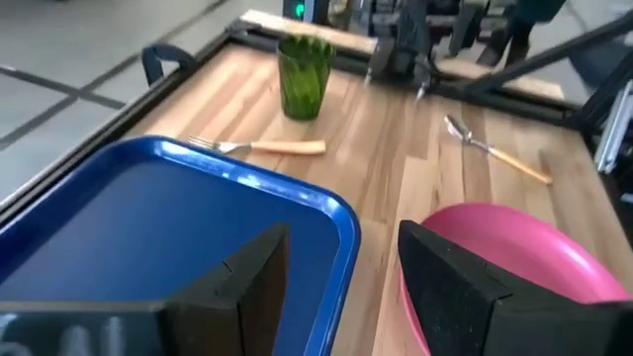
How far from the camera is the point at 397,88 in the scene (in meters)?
0.64

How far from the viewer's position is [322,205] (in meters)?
0.41

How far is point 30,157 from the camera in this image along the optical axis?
147.9 cm

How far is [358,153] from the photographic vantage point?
50.1 centimetres

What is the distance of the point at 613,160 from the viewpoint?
0.54 meters

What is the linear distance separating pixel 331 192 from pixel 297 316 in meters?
0.16

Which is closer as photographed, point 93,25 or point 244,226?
point 244,226

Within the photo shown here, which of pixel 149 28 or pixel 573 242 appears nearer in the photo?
pixel 573 242

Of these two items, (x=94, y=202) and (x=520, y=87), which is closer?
(x=94, y=202)

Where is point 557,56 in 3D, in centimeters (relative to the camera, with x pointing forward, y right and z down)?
(53.0, 40.0, -20.7)

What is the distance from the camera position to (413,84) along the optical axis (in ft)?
2.09

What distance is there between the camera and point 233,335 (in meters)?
0.06

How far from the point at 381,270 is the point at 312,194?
4.94 inches

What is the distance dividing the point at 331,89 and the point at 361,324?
0.43 meters

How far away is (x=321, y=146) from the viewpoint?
0.48 m

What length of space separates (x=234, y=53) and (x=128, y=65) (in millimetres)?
1819

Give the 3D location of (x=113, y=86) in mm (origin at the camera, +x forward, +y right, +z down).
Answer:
(1897, -1229, -563)
